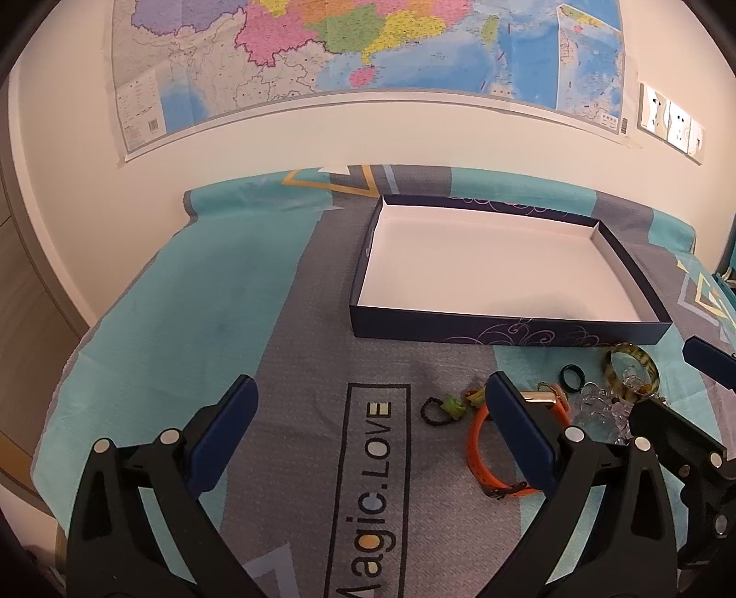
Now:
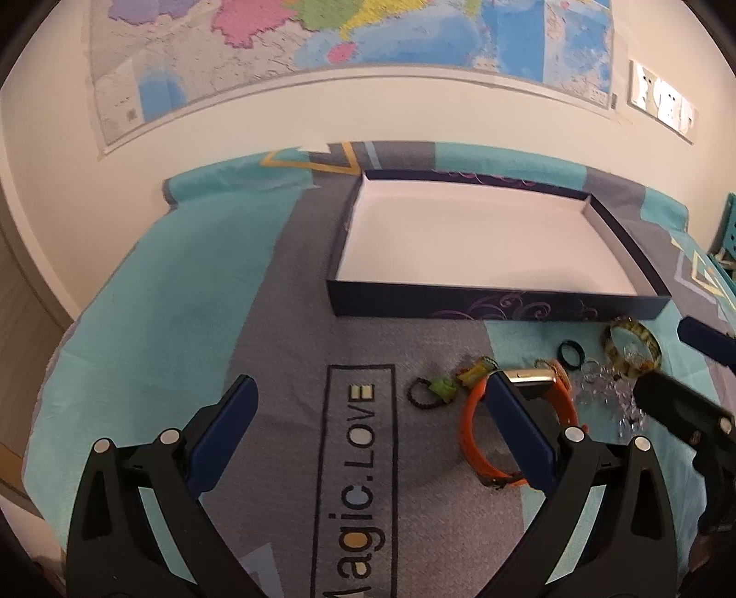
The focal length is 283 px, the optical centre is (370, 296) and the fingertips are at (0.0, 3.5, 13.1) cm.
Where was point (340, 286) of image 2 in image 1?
[361, 310]
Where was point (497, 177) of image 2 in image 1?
[510, 204]
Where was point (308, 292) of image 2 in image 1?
[330, 314]
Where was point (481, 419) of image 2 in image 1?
[486, 436]
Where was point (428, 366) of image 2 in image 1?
[440, 387]
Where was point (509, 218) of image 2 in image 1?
[520, 245]
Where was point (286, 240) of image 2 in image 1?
[308, 262]
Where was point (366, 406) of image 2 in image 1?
[382, 421]
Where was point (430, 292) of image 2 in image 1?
[444, 319]
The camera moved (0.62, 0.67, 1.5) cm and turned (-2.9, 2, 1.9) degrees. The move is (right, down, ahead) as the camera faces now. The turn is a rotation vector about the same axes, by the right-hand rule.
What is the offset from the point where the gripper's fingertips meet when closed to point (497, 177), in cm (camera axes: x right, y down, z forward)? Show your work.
Match in image 1: (510, 204)
Lens distortion: too large to triangulate
Depth ≈ 27.9 cm
Right of the camera ≈ 14.6 cm
Down from the camera ≈ -13.6 cm
Offset = (right, down, depth) − fingertips = (14.6, -13.6, 27.9) − (0.0, 3.5, 13.1) = (14.6, -17.1, 14.8) cm
Between the fingers? no
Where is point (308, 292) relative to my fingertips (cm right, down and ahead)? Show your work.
Match in image 1: (330, 314)
Lens distortion: small
Without the rotation = (330, 314) rotated by (2.9, -2, -1.9) degrees = (320, 301)
Parallax in x = 320 − 308 = 12 px
Pixels from centre = 320 − 370 = -50 px
Depth = (focal length × move right − pixels from centre × move ahead) ÷ parallax = (283 × 0.62 − (-50) × 1.5) ÷ 12 = (175.46 − (-75)) ÷ 12 = 250.46 ÷ 12 = 20.9 cm
Right of the camera = (x − centre x) × depth ÷ focal length = (308 − 370) × 20.9 ÷ 283 = -4.6 cm
Down from the camera = (y − centre y) × depth ÷ focal length = (292 − 296) × 20.9 ÷ 283 = -0.3 cm
Offset = (right, down, depth) − fingertips = (-4.6, -0.3, 20.9) − (0.0, 3.5, 13.1) = (-4.6, -3.8, 7.8) cm
Between the fingers? no
